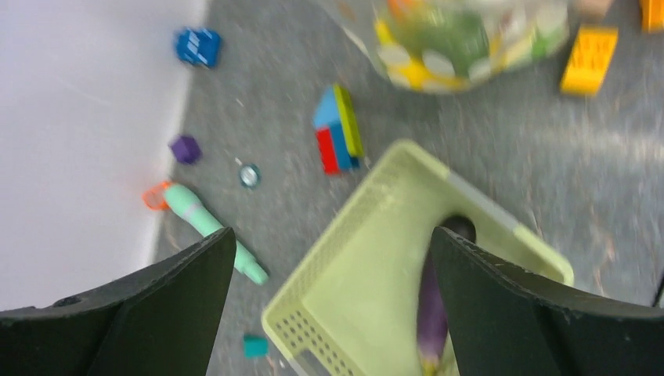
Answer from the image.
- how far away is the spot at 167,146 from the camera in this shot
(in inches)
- The spot at 167,146 lies at roughly 24.7 in from the camera.
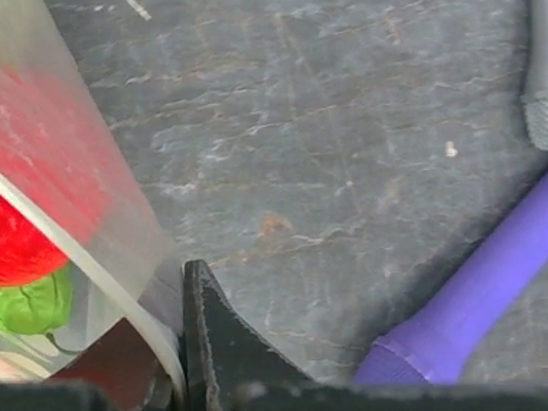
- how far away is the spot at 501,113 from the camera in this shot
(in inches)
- The spot at 501,113 lies at roughly 16.3 in from the camera.
